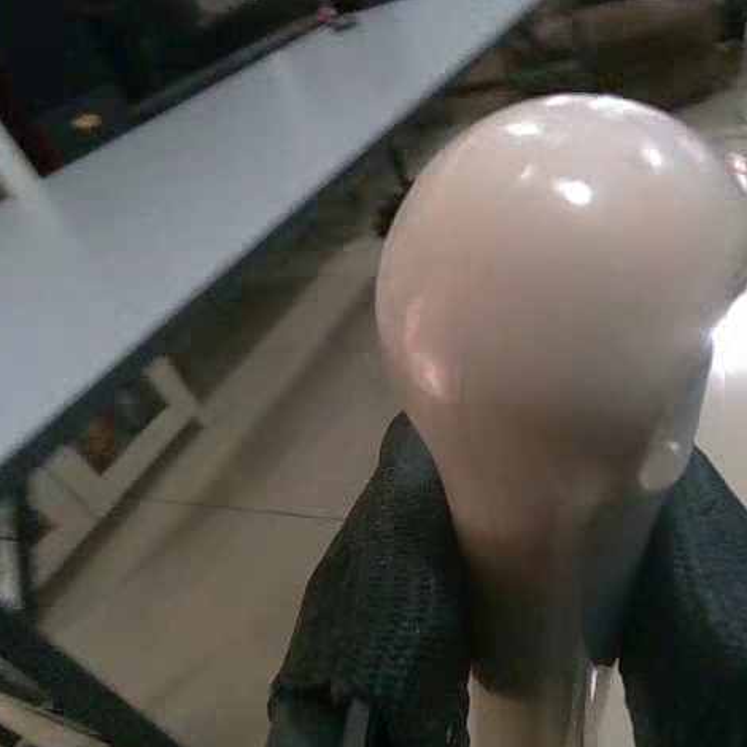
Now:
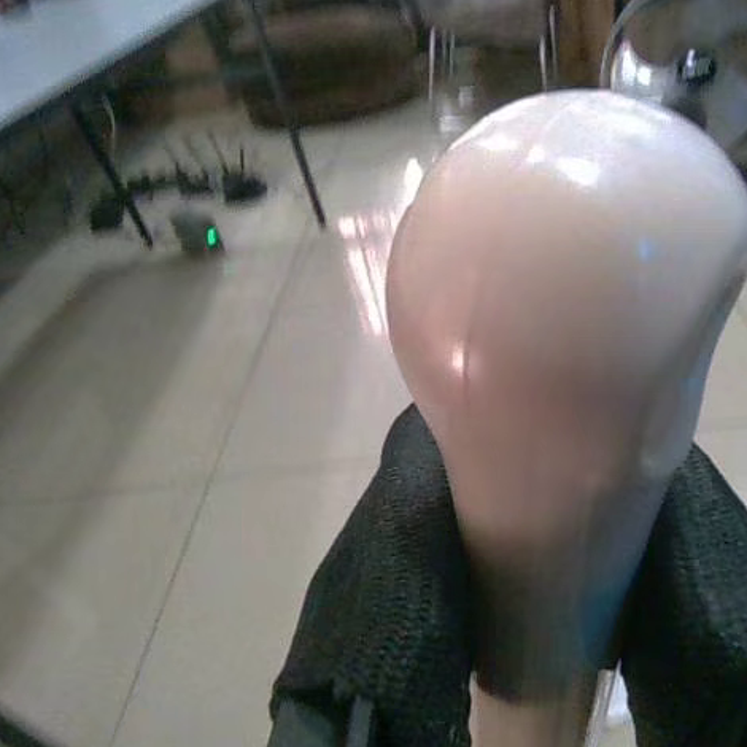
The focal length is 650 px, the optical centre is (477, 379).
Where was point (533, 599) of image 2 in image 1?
on the gripper
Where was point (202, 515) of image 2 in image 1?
hidden
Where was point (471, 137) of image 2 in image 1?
moved
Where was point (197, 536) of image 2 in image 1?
hidden
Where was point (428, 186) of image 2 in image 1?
moved
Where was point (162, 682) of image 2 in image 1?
out of view
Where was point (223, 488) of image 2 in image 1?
hidden
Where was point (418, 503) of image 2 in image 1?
on the gripper
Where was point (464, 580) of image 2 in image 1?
on the gripper
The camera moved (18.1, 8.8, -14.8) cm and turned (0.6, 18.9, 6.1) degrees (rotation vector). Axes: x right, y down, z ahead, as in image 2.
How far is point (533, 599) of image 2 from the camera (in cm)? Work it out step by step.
Match in image 1: it moves with the camera, so can't triangulate
Depth ≈ 6.4 cm
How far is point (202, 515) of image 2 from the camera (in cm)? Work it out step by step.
Match in image 1: hidden, so can't triangulate
Depth ≈ 103.3 cm
